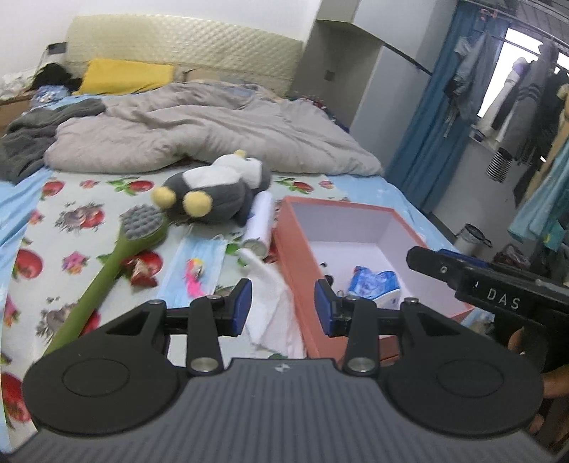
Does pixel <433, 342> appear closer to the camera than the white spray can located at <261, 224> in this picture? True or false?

true

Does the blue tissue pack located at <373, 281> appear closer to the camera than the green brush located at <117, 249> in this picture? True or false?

false

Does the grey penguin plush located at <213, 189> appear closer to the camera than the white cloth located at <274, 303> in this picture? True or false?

false

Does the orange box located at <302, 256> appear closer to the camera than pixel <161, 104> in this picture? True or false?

true

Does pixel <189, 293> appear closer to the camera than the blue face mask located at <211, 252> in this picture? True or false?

true

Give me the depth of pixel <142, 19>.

~121.0 centimeters

